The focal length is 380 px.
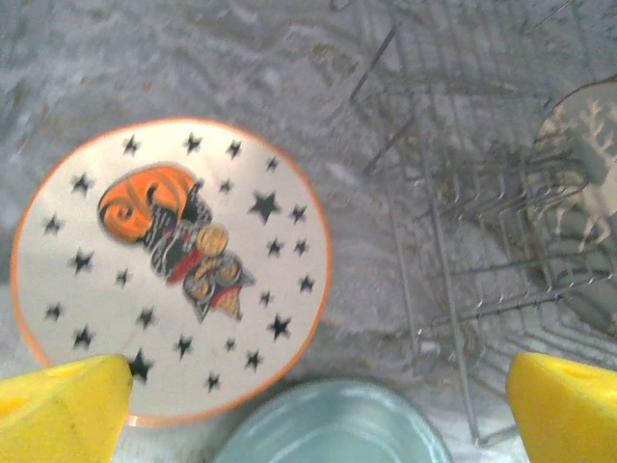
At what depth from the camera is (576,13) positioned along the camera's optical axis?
53.8 cm

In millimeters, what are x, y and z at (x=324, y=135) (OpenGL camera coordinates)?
(11, 92, -361)

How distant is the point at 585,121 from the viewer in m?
0.33

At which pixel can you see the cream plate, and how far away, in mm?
[170,265], 284 mm

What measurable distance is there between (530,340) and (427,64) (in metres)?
0.32

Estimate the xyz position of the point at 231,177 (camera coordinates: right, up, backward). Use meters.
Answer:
(-0.066, 0.045, -0.308)

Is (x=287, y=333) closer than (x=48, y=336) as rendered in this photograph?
No

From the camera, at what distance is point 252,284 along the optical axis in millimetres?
299

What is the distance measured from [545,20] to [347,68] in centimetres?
33.3

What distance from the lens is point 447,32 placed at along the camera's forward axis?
447mm

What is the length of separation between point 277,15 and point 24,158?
0.26m

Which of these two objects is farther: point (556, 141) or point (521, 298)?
point (521, 298)

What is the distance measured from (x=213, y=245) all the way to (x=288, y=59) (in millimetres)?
199

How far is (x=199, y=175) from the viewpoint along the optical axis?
0.30 meters

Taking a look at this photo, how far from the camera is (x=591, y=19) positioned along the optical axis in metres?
0.55

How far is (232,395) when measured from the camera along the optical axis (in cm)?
26.6

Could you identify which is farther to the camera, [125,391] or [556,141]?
[556,141]

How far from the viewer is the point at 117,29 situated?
31.7 cm
